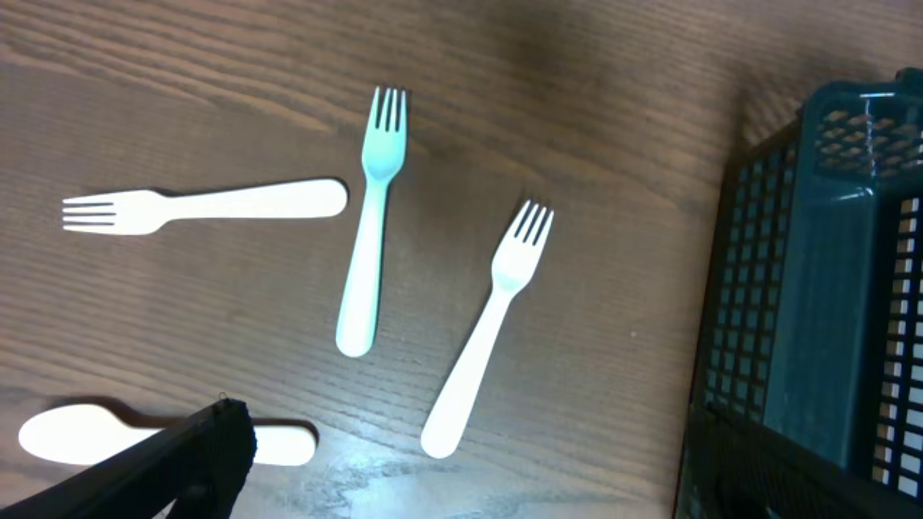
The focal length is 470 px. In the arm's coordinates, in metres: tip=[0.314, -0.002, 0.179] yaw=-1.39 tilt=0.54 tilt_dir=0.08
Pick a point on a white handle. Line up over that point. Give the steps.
White handle: at (443, 430)
Where the gripper would land: (443, 342)
Error right in the image ≈ 0.001 m
Error up in the image ≈ -0.053 m
Image right, in the arm's axes = (cos(yaw), sin(yaw)) = (cos(-1.39), sin(-1.39)) = (0.180, -0.984)
Image up, in the arm's axes = (-sin(yaw), cos(yaw)) = (0.984, 0.180)
Move = error right * image right + error up * image up = 0.001 * (0.180, -0.984) + (-0.053) * (0.984, 0.180) = (-0.052, -0.011) m
Target = tip + move = (0.314, -0.002) + (-0.052, -0.011) = (0.262, -0.013) m
Length of the move = sqrt((-0.052)^2 + (-0.011)^2) = 0.053 m
Lined up before the move (within 0.02 m)? 0.053 >= 0.02, so no
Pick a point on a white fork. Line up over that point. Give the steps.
White fork: at (136, 211)
Where the gripper would land: (443, 342)
Error right in the image ≈ -0.184 m
Error up in the image ≈ 0.075 m
Image right, in the arm's axes = (cos(yaw), sin(yaw)) = (cos(-1.39), sin(-1.39)) = (0.180, -0.984)
Image up, in the arm's axes = (-sin(yaw), cos(yaw)) = (0.984, 0.180)
Move = error right * image right + error up * image up = -0.184 * (0.180, -0.984) + 0.075 * (0.984, 0.180) = (0.041, 0.195) m
Target = tip + move = (0.314, -0.002) + (0.041, 0.195) = (0.355, 0.193) m
Length of the move = sqrt(0.041^2 + 0.195^2) = 0.199 m
Lined up before the move (within 0.02 m)? 0.199 >= 0.02, so no
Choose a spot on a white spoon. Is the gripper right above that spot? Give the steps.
White spoon: at (75, 434)
Where the gripper would land: (443, 342)
Error right in the image ≈ -0.209 m
Error up in the image ≈ -0.055 m
Image right, in the arm's axes = (cos(yaw), sin(yaw)) = (cos(-1.39), sin(-1.39)) = (0.180, -0.984)
Image up, in the arm's axes = (-sin(yaw), cos(yaw)) = (0.984, 0.180)
Move = error right * image right + error up * image up = -0.209 * (0.180, -0.984) + (-0.055) * (0.984, 0.180) = (-0.092, 0.196) m
Target = tip + move = (0.314, -0.002) + (-0.092, 0.196) = (0.222, 0.194) m
Length of the move = sqrt((-0.092)^2 + 0.196^2) = 0.217 m
Lined up (within 0.02 m)? 0.217 >= 0.02, so no
